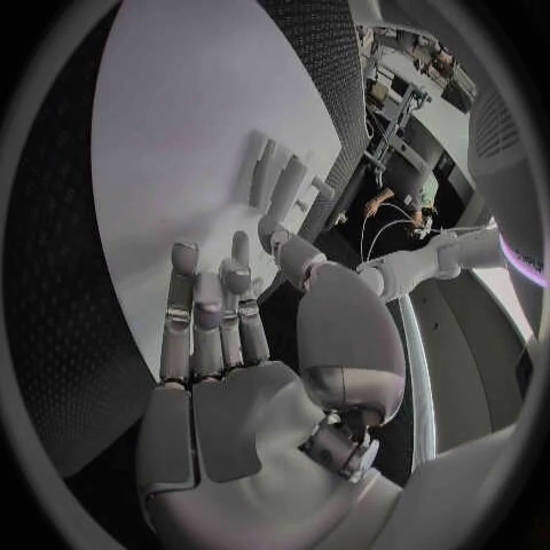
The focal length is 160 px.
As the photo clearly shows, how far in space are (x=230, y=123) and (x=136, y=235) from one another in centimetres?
8.8

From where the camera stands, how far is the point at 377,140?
0.804 m

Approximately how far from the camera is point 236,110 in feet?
0.266

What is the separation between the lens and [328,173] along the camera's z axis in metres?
0.310

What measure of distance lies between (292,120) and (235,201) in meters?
0.090

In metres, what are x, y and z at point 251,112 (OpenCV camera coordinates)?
(-0.015, -0.097, 0.090)

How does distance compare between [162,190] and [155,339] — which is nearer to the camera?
[162,190]

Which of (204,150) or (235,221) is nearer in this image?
(204,150)

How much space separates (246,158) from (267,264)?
236mm

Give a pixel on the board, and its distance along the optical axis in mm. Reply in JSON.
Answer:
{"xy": [172, 127], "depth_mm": 58}

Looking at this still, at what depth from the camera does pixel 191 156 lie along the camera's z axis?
80 millimetres

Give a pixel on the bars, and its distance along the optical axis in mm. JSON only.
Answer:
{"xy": [279, 180], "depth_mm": 148}

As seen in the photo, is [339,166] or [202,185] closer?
[202,185]

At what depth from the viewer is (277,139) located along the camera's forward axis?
0.130 meters

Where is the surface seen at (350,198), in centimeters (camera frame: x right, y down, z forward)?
(72.9, -56.0, 125.2)

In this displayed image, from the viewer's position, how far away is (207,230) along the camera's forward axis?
0.134m

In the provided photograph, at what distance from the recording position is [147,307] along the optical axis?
0.113 meters

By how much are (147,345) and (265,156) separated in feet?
0.667

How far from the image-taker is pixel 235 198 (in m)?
0.139
